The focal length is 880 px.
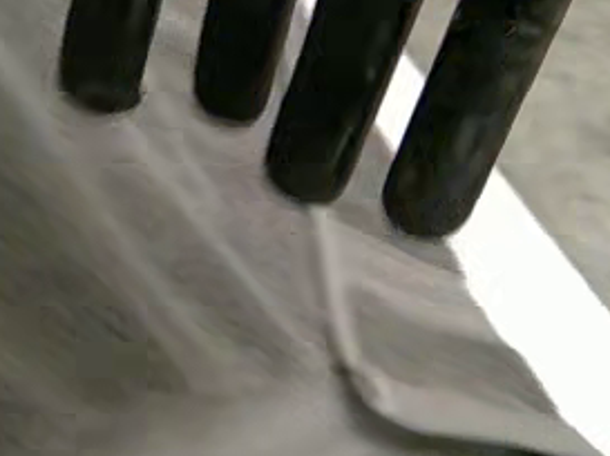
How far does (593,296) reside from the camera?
616 millimetres

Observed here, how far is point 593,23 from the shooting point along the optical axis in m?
0.603

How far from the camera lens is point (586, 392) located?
0.543 meters

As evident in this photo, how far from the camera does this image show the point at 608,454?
1.693ft

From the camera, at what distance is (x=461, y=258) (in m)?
0.542
